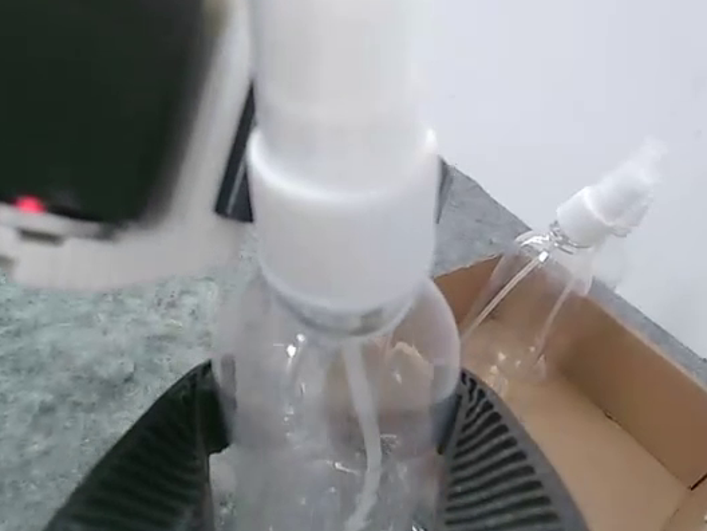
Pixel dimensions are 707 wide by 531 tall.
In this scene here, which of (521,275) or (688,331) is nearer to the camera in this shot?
(521,275)

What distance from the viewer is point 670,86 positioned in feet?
1.430

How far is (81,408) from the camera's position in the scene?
240mm

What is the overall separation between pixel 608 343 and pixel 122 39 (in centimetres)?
33.1

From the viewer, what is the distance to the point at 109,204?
0.236 ft

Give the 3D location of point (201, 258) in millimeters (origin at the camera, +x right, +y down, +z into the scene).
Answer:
(-21, -1, 83)

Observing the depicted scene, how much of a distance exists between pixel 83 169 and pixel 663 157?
466mm

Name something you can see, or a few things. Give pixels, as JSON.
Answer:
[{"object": "bottle", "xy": [334, 197]}]

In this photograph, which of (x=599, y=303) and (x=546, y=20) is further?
(x=546, y=20)

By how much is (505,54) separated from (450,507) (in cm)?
49.6

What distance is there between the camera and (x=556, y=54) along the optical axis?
0.489 m

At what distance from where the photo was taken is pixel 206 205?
0.264 feet

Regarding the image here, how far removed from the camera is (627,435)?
13.65 inches

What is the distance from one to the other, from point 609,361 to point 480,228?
0.177m

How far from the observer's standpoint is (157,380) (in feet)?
0.861

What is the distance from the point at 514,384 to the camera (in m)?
0.345

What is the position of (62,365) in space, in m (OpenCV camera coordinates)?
(-0.120, 0.041, 0.252)

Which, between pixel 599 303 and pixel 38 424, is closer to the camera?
pixel 38 424
